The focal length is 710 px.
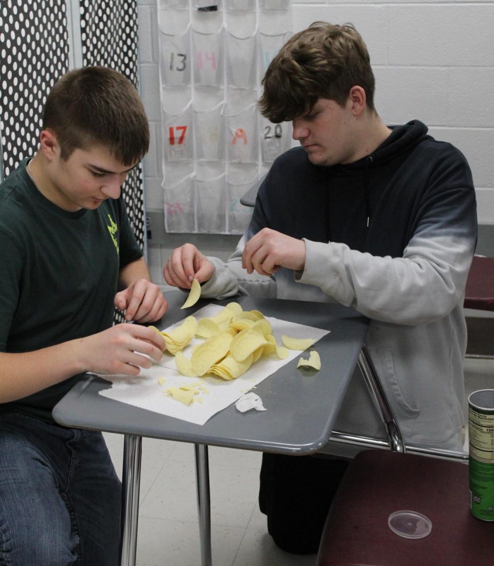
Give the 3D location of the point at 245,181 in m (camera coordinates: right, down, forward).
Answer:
(-0.01, -0.43, 3.02)

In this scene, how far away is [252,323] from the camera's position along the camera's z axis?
3.92 feet

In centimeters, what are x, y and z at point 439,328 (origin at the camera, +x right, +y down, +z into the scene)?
(37, 9, 138)

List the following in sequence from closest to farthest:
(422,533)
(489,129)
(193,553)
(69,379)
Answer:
(422,533)
(69,379)
(193,553)
(489,129)

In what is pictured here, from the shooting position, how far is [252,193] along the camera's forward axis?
239 centimetres

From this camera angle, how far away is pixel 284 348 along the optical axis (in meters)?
1.16

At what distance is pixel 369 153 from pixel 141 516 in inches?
46.9

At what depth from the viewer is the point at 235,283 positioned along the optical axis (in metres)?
1.44

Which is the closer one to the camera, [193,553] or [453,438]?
[453,438]

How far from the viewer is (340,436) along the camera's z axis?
142cm

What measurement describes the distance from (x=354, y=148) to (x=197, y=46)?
164cm

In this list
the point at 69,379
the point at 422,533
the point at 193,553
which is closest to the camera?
the point at 422,533

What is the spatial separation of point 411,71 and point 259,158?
0.70 metres

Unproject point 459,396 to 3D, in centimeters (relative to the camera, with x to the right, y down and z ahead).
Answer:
(44, 23, 146)

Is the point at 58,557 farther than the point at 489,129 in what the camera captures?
No

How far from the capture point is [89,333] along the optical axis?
4.61 ft

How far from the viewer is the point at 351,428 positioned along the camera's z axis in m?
1.49

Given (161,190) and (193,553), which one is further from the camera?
(161,190)

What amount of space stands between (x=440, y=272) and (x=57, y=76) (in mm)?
1577

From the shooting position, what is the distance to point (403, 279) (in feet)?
4.06

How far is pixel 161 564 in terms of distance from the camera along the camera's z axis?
178 cm

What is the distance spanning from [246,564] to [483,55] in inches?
81.0

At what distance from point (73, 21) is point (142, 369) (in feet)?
5.67
